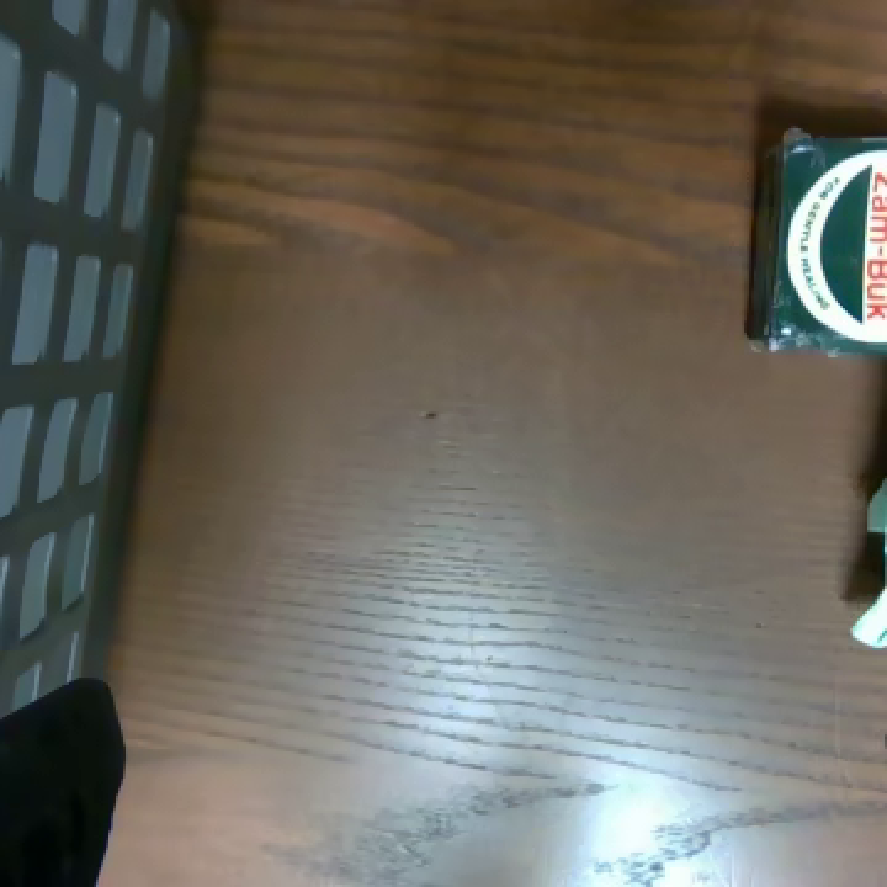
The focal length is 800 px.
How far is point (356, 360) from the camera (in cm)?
27.1
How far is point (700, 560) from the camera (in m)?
0.271
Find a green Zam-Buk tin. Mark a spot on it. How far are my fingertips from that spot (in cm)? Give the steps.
Where the fingertips would meet: at (489, 728), depth ≈ 9.5 cm
Green Zam-Buk tin: at (873, 222), depth ≈ 23.1 cm
Ahead = object depth - fingertip depth = 23.1 - 9.5 = 13.6 cm
Right of the fingertips ≈ 11.0 cm
Down from the fingertips ≈ -9.8 cm
Total distance = sqrt(ahead^2 + right^2 + down^2) = sqrt(13.6^2 + 11.0^2 + (-9.8)^2) = 20.0 cm
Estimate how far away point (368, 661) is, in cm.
28.2
